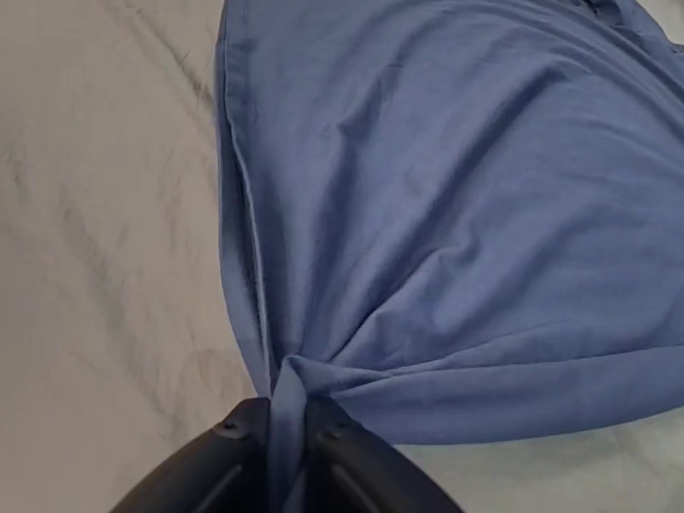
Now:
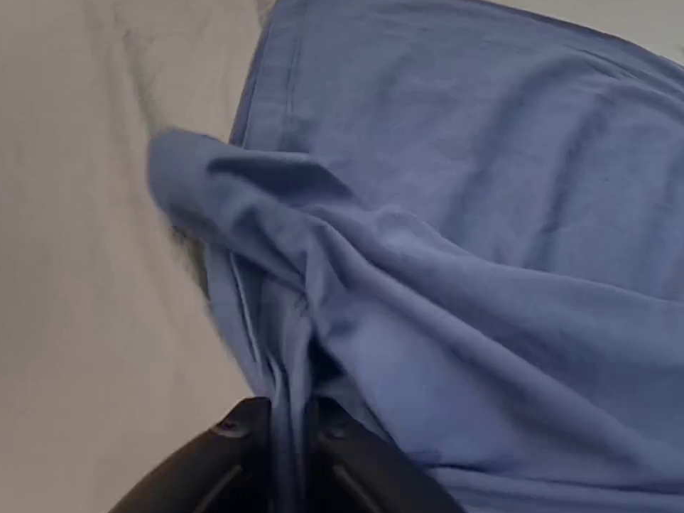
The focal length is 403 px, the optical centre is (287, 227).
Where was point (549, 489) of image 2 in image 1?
[408, 169]
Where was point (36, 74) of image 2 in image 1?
[79, 39]
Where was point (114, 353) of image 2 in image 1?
[169, 137]
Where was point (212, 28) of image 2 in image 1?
[193, 3]
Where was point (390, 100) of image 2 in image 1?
[302, 26]
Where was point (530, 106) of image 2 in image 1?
[390, 21]
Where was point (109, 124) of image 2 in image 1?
[142, 54]
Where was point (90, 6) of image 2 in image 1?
out of view
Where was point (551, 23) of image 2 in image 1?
out of view
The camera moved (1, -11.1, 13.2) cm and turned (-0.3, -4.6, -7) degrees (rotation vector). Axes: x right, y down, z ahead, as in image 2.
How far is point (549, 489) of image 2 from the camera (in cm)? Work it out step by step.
Match in image 1: (408, 169)
Lens distortion: too large to triangulate
Estimated depth ~ 9.5 cm
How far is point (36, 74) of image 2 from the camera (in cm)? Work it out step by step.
Match in image 1: (79, 39)
Lens distortion: too large to triangulate
Estimated depth ~ 21.8 cm
